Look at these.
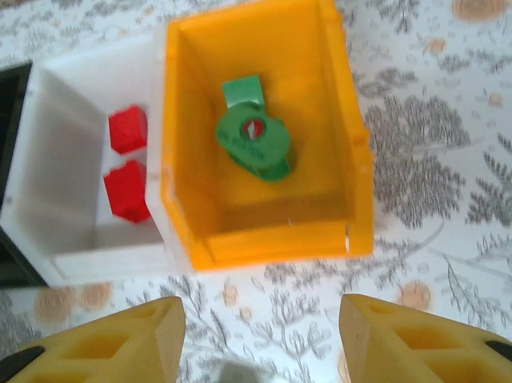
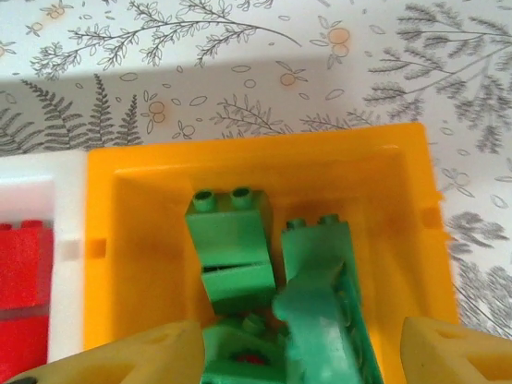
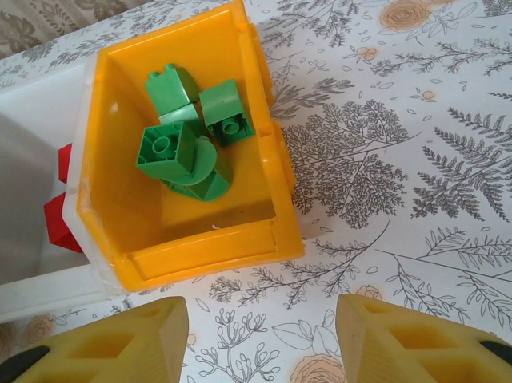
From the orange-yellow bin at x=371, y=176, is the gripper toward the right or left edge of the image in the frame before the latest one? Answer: left
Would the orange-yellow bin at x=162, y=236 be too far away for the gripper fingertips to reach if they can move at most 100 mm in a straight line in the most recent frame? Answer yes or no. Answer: yes
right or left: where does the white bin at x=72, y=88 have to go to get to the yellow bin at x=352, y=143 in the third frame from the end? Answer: right
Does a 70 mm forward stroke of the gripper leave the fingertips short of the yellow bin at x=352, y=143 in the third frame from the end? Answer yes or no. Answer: yes
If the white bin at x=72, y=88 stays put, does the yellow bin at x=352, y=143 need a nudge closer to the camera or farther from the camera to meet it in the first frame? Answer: farther
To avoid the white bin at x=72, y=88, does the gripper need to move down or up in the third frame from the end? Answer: down
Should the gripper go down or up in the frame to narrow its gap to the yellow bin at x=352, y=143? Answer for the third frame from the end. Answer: up
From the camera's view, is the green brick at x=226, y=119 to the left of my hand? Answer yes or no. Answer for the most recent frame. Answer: yes
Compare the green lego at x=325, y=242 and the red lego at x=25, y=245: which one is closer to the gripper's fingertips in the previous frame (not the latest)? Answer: the green lego
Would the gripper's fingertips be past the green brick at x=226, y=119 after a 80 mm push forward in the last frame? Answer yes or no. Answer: no
